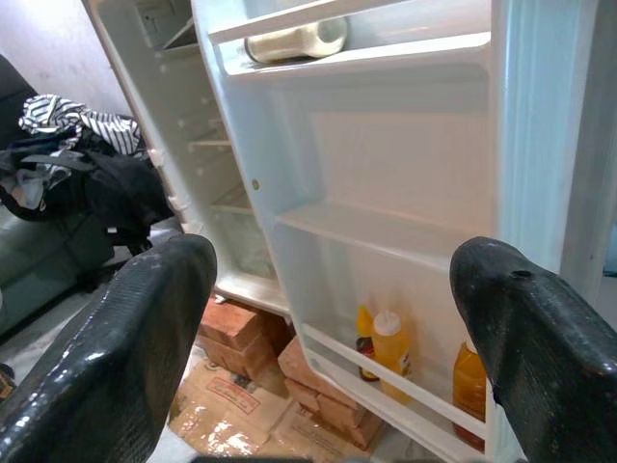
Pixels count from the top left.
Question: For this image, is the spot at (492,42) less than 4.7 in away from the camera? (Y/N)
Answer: N

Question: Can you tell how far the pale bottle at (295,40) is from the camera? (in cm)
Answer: 37.3

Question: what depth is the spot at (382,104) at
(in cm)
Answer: 39.3

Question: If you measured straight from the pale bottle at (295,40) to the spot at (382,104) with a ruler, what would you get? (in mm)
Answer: 104

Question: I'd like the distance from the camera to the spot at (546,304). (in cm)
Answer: 6.6

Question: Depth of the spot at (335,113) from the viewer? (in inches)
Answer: 17.8

